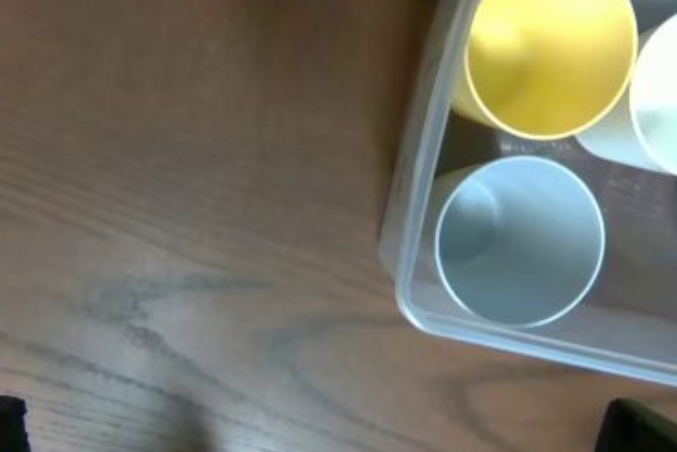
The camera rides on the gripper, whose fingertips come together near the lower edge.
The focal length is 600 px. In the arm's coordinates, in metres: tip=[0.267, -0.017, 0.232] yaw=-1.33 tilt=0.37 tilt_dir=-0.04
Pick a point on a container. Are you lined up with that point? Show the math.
Container: at (676, 322)
Spot straight below the gripper: (256, 237)
Offset right in the picture ≈ 0.258 m
Offset up in the picture ≈ -0.054 m
Picture right, in the arm's axes = (cos(yaw), sin(yaw)) = (cos(-1.33), sin(-1.33)) = (0.238, -0.971)
Picture up, in the arm's axes = (-sin(yaw), cos(yaw)) = (0.971, 0.238)
Move = offset right × picture right + offset up × picture up = 0.258 × (0.238, -0.971) + (-0.054) × (0.971, 0.238) = (0.009, -0.263) m
Target = tip + move = (0.267, -0.017) + (0.009, -0.263) = (0.276, -0.280) m
Length of the move = √(0.009² + (-0.263)²) = 0.263 m
Lined up (within 0.02 m)? 0.263 ≥ 0.02, so no
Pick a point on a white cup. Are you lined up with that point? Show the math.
White cup: at (513, 231)
Spot straight below the gripper: (256, 237)
Offset right in the picture ≈ 0.137 m
Offset up in the picture ≈ 0.006 m
Picture right, in the arm's axes = (cos(yaw), sin(yaw)) = (cos(-1.33), sin(-1.33)) = (0.238, -0.971)
Picture up, in the arm's axes = (-sin(yaw), cos(yaw)) = (0.971, 0.238)
Move = offset right × picture right + offset up × picture up = 0.137 × (0.238, -0.971) + 0.006 × (0.971, 0.238) = (0.038, -0.132) m
Target = tip + move = (0.267, -0.017) + (0.038, -0.132) = (0.305, -0.149) m
Length of the move = √(0.038² + (-0.132)²) = 0.137 m
Lined up (within 0.02 m)? 0.137 ≥ 0.02, so no
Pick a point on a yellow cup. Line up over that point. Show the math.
Yellow cup: at (549, 57)
Spot straight below the gripper: (256, 237)
Offset right in the picture ≈ 0.147 m
Offset up in the picture ≈ 0.097 m
Picture right, in the arm's axes = (cos(yaw), sin(yaw)) = (cos(-1.33), sin(-1.33)) = (0.238, -0.971)
Picture up, in the arm's axes = (-sin(yaw), cos(yaw)) = (0.971, 0.238)
Move = offset right × picture right + offset up × picture up = 0.147 × (0.238, -0.971) + 0.097 × (0.971, 0.238) = (0.129, -0.120) m
Target = tip + move = (0.267, -0.017) + (0.129, -0.120) = (0.396, -0.137) m
Length of the move = √(0.129² + (-0.120)²) = 0.176 m
Lined up to begin with (within 0.02 m)? 0.176 ≥ 0.02, so no
